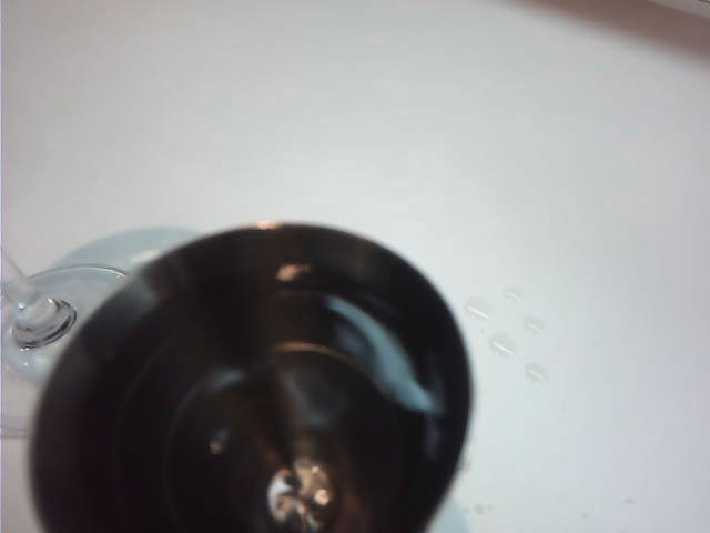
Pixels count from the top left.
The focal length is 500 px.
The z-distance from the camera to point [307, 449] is 6 inches.
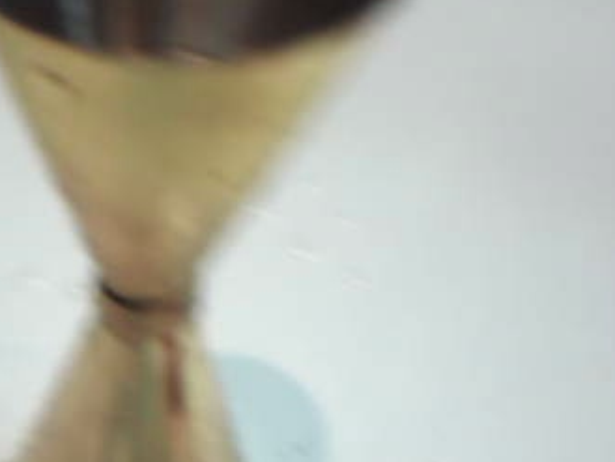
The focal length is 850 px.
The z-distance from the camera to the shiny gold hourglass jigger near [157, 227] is 3 inches.
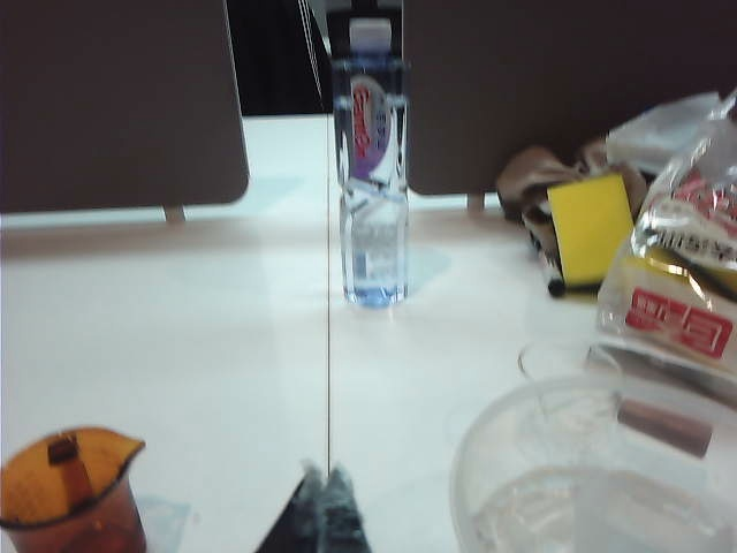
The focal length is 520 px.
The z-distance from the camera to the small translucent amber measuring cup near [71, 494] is 10 inches.
